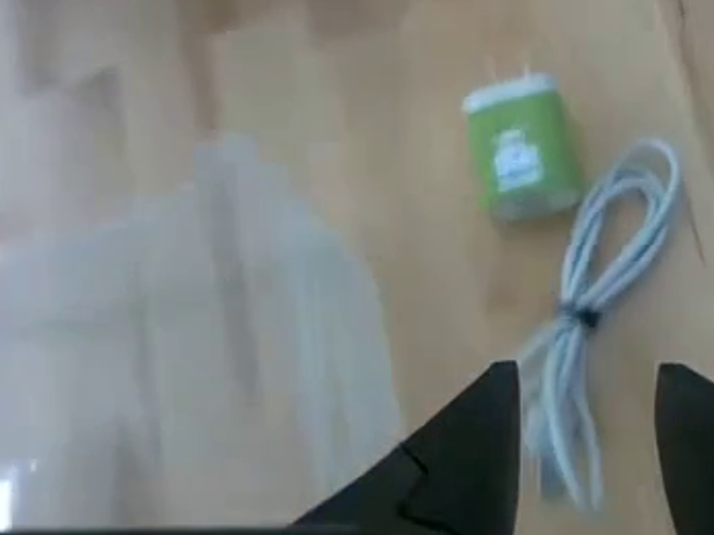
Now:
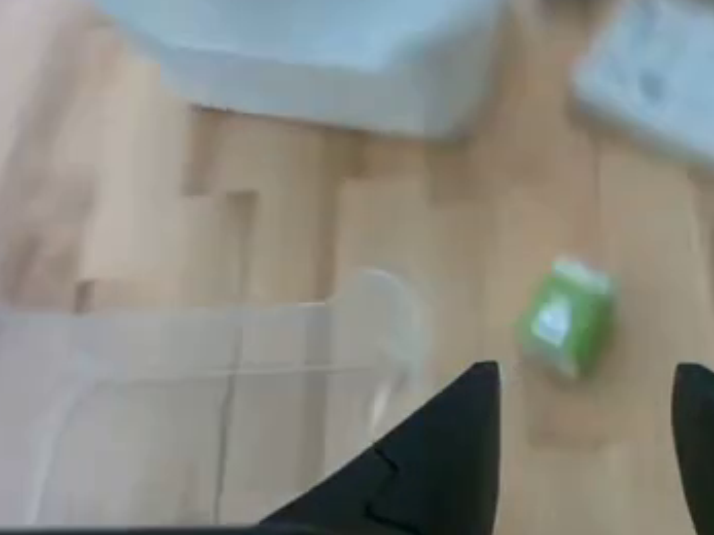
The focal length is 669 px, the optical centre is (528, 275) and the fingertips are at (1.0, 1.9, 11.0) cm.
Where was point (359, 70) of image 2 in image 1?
out of view
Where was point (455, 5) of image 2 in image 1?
out of view
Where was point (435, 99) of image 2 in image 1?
out of view
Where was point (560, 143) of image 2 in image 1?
out of view
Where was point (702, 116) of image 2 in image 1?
out of view
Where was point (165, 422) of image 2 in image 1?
[77, 368]
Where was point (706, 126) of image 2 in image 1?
out of view
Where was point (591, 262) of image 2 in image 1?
[531, 65]
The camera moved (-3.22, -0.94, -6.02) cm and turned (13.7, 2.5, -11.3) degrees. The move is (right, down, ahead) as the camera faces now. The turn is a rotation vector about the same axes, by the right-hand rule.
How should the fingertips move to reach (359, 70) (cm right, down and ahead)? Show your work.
Match in image 1: out of view, so can't triangulate
Depth by eye: about 30.8 cm
Right of the camera = (x - centre x) * depth / focal length = (359 - 528) * 30.8 / 669 = -7.8 cm
Down from the camera = (y - centre y) * depth / focal length = (70 - 275) * 30.8 / 669 = -9.4 cm
Offset = (right, down, depth) - fingertips = (-7.8, -9.4, 30.8) - (1.0, 1.9, 11.0) = (-8.8, -11.3, 19.8) cm
Between the fingers? no
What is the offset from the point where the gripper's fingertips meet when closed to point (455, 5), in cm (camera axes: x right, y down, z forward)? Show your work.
Match in image 1: out of view, so can't triangulate
Depth by eye: about 28.5 cm
Right of the camera = (x - centre x) * depth / focal length = (455 - 528) * 28.5 / 669 = -3.1 cm
Down from the camera = (y - centre y) * depth / focal length = (5 - 275) * 28.5 / 669 = -11.5 cm
Offset = (right, down, depth) - fingertips = (-3.1, -11.5, 28.5) - (1.0, 1.9, 11.0) = (-4.1, -13.4, 17.5) cm
Between the fingers? no
